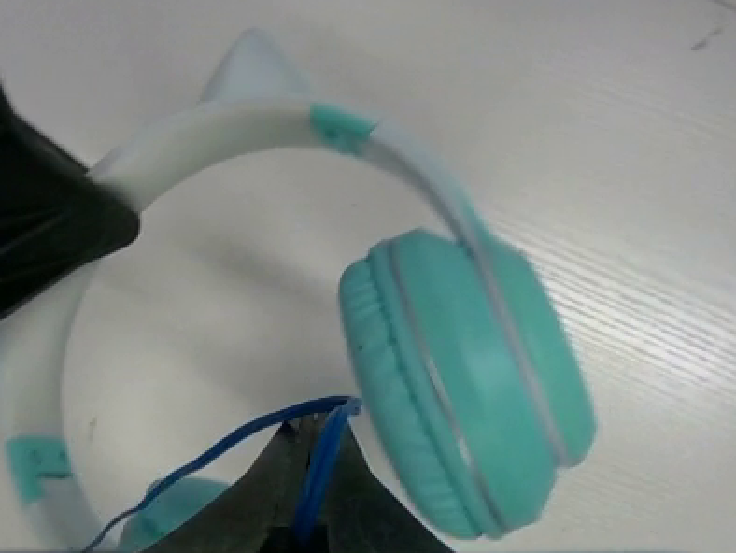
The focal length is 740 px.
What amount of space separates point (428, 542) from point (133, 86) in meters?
0.385

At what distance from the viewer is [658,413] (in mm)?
372

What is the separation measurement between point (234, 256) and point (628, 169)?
0.213 m

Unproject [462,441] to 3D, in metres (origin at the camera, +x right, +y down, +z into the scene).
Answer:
(0.024, 0.042, 0.184)

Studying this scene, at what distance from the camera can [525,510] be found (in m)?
0.195

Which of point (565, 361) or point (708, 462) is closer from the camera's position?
point (565, 361)

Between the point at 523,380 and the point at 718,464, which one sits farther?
the point at 718,464

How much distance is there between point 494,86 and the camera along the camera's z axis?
0.406 m

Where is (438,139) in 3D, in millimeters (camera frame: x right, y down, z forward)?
(37, -73, 402)

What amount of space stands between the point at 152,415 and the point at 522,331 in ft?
0.817

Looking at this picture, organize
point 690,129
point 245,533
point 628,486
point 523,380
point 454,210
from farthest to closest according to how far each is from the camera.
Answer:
point 690,129 → point 628,486 → point 454,210 → point 523,380 → point 245,533

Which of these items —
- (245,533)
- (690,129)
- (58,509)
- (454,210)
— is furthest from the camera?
(690,129)

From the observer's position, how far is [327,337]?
0.386m

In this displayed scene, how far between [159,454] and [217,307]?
8.3cm

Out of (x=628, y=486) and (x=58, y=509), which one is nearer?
(x=58, y=509)

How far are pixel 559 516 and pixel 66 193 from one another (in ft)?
0.906

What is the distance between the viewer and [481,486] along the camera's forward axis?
186mm

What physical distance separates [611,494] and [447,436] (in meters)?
0.220

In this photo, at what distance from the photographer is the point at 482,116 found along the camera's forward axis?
0.403 m

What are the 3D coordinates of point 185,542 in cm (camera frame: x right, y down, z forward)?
(-2.0, 3.0, 8.0)

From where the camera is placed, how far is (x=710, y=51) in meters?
0.404

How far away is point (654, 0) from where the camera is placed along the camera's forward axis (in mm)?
410

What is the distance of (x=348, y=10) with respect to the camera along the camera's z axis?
417 millimetres
